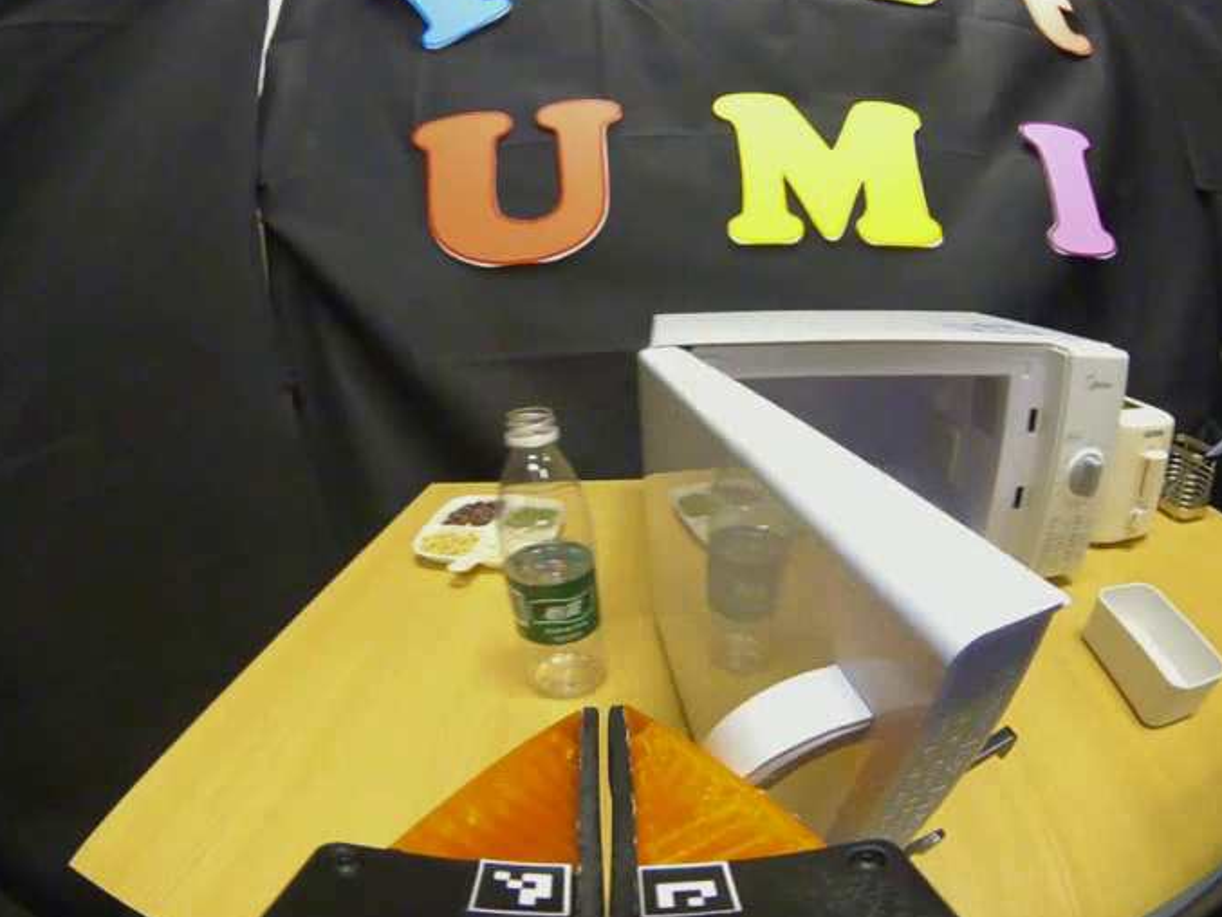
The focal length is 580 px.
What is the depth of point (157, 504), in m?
0.570
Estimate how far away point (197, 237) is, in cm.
56.4
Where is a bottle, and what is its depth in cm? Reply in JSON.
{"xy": [547, 513], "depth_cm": 33.4}
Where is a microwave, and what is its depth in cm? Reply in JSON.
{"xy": [964, 396], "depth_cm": 44.7}
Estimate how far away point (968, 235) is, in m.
0.727
